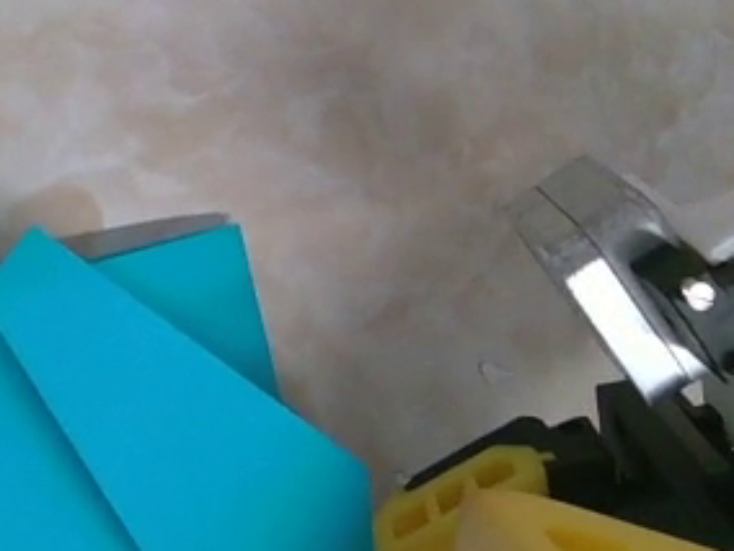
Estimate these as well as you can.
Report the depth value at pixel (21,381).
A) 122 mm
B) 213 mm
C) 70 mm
B
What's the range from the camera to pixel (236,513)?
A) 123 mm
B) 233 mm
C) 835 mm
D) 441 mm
B
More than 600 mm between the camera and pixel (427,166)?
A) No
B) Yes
A
